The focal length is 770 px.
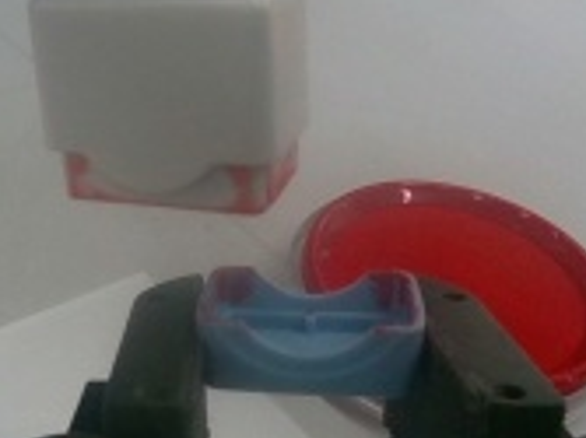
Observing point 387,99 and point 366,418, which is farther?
point 387,99

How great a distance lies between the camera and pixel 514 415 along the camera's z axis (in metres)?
0.070

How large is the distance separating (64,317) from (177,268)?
0.106 ft

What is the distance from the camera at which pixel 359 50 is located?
314mm

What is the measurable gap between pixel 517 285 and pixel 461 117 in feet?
0.350

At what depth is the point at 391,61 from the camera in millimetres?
311

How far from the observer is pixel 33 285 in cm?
18.0

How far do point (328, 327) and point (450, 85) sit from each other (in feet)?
0.779

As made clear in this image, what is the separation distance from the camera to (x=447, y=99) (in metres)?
0.290

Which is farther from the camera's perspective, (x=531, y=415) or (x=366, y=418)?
(x=366, y=418)

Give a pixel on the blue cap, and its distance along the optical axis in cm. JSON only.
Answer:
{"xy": [314, 338], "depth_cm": 7.7}

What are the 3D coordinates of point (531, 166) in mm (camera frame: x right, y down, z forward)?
(78, -17, 260)

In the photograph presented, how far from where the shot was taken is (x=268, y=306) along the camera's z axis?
7.8 centimetres

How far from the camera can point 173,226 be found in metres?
0.207

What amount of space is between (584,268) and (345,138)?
0.304 ft

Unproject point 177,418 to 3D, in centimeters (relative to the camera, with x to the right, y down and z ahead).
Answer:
(-1.0, 1.6, 6.1)

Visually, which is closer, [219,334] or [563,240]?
[219,334]

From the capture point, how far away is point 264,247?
0.674 feet
